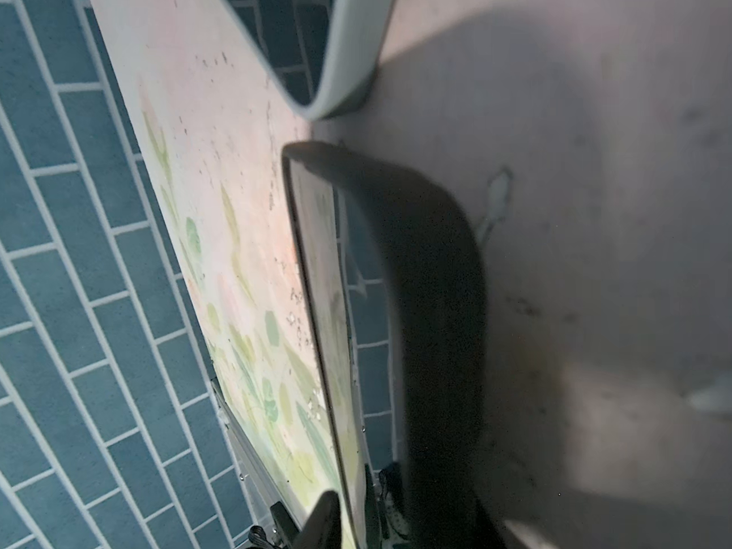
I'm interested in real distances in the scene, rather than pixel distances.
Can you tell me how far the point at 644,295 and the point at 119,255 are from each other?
0.49 m

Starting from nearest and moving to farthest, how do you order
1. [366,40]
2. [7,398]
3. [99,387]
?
1. [366,40]
2. [7,398]
3. [99,387]

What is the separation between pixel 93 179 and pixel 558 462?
18.54 inches

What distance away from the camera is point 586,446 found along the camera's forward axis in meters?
0.06

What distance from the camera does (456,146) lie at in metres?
0.06

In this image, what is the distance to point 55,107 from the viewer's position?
379mm

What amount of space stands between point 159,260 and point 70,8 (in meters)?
0.23

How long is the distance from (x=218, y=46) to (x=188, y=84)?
55 millimetres

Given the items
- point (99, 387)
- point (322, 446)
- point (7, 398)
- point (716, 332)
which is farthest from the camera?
point (99, 387)

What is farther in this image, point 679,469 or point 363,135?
point 363,135

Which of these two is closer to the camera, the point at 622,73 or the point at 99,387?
the point at 622,73

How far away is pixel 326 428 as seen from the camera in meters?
0.17

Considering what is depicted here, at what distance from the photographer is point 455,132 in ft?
0.20

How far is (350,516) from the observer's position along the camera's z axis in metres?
0.13

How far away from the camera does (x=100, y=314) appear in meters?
0.43

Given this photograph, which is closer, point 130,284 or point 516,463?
point 516,463

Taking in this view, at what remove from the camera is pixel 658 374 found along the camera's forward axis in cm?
4.6

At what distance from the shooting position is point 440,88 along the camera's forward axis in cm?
6.1

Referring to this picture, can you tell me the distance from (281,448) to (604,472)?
25.6cm

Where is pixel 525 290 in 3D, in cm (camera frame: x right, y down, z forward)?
(2.6, 0.2, 5.9)

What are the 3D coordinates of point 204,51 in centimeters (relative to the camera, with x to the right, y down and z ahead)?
(-5.8, -7.5, 14.7)

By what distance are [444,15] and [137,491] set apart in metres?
0.60

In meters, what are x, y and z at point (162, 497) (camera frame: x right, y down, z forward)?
(-0.266, 0.276, 0.514)
